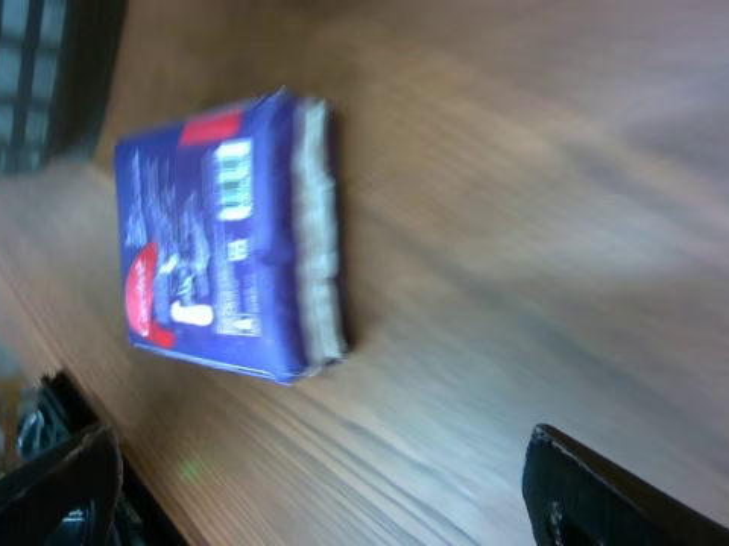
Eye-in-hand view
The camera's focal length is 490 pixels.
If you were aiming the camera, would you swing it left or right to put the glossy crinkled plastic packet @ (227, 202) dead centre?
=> Left.
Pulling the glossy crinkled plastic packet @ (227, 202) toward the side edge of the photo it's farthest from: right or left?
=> Right.
